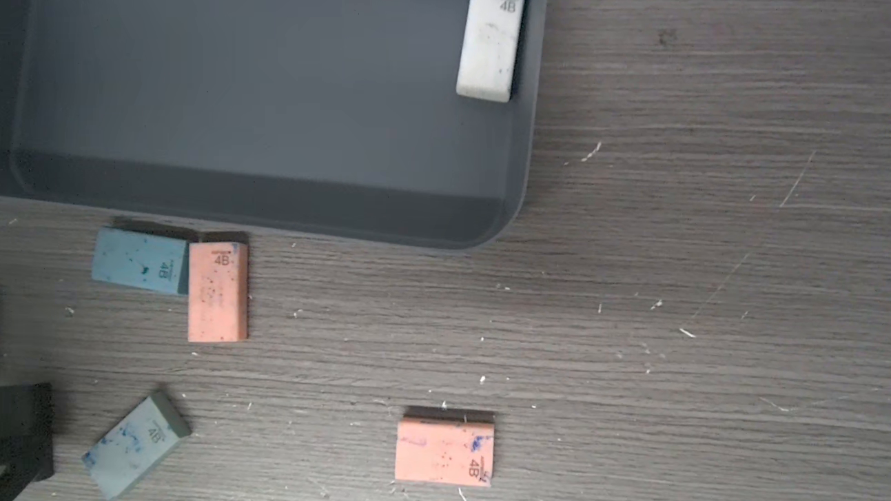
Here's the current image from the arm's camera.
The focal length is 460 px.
Q: Let me know whether the pink eraser @ column 218, row 262 exceeds 44 millimetres in width. Reply YES or NO.
A: NO
Q: Before I go further, how long is the blue eraser @ column 135, row 259? A rough figure will do. Tell me briefly.
A: Best guess, 46 millimetres.
